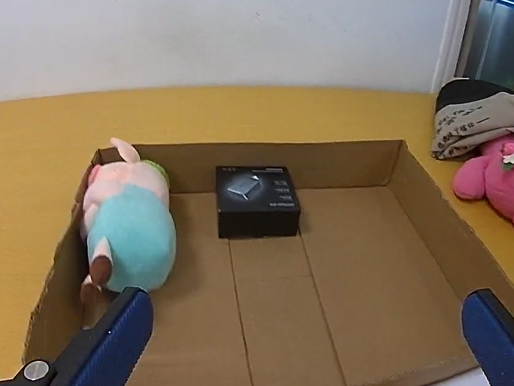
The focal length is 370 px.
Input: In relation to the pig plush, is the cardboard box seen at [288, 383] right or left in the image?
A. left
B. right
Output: B. right
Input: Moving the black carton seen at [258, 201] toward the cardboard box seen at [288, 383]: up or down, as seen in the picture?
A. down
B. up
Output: A. down
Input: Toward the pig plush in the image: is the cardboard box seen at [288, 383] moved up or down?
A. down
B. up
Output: B. up
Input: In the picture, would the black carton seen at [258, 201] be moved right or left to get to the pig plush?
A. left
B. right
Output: A. left
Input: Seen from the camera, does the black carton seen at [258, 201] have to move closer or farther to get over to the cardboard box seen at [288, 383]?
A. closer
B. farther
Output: A. closer
